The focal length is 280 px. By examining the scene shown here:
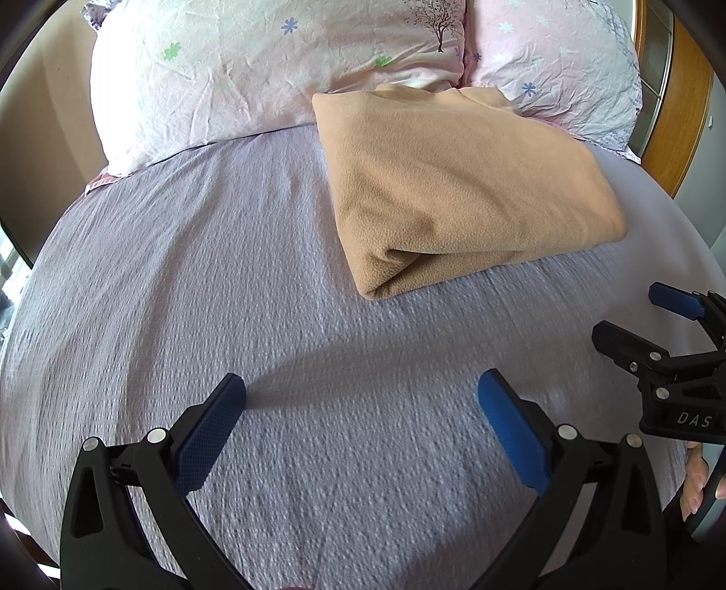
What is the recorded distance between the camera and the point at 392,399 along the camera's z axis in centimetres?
9.4

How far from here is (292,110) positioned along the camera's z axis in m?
0.27

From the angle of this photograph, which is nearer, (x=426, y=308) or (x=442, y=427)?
(x=442, y=427)

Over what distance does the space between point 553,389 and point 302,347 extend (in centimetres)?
10.3

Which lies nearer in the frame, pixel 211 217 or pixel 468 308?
pixel 468 308

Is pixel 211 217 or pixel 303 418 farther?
pixel 211 217

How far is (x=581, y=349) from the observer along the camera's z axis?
0.316ft

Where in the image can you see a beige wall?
[41,127]

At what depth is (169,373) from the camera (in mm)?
94

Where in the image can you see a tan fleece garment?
(458, 181)

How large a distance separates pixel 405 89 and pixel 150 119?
30.7cm

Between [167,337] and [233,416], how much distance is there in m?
0.06

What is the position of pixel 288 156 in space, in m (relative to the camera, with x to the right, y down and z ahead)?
(-0.061, -0.115, 0.212)

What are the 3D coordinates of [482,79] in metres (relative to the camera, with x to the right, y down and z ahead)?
(0.179, -0.312, 0.291)

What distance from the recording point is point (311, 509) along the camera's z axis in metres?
0.07

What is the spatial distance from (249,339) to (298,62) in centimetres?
30.3

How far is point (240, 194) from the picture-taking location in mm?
177

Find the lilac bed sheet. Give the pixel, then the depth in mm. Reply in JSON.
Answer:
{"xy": [191, 282], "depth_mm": 126}

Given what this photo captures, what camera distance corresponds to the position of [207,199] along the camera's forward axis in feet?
0.58

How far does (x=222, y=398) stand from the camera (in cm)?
7.7
